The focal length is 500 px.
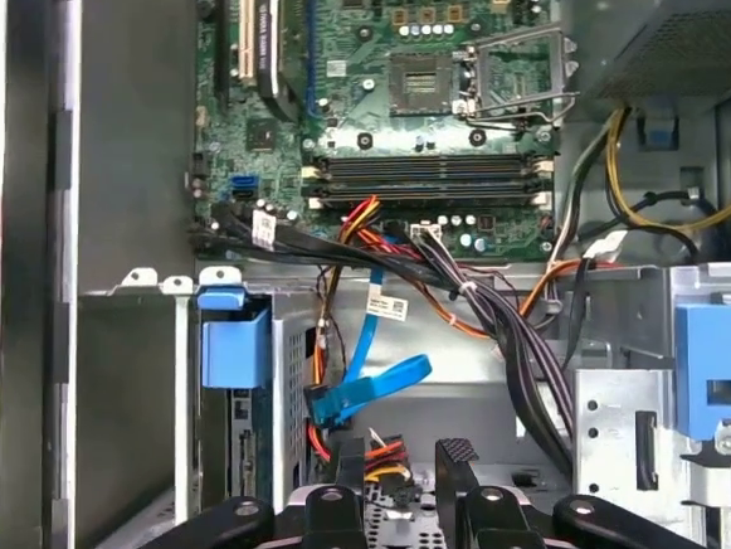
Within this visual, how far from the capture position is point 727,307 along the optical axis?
6.55 inches

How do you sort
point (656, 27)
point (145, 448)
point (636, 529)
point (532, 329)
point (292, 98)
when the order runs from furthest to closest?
point (292, 98)
point (145, 448)
point (532, 329)
point (656, 27)
point (636, 529)

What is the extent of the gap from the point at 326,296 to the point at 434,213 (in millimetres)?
92

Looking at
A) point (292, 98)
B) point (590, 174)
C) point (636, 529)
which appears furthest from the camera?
point (590, 174)

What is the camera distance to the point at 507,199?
301mm

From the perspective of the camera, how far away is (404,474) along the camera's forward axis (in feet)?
0.690

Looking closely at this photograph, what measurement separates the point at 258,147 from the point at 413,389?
0.197 meters

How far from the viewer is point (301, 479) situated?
24.3 cm

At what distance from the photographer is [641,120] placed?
326mm

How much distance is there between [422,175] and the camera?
12.70 inches

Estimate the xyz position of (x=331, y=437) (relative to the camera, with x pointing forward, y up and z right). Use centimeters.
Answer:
(34.8, -11.3, -2.3)

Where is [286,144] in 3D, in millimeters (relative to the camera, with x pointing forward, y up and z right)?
(342, 89, -54)

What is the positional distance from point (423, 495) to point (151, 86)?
11.41 inches

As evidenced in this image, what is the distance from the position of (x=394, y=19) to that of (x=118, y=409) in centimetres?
28.9

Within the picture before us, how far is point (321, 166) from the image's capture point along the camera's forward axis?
0.324 m

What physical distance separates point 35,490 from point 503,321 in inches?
8.47

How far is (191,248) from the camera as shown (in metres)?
0.343

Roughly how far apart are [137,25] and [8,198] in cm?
12.6

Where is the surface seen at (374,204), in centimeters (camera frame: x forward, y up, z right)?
(27.3, 3.8, 0.5)

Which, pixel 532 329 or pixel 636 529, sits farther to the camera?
pixel 532 329

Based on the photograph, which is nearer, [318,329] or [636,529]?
[636,529]

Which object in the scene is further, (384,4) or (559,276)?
(384,4)

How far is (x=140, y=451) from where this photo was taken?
27.3cm
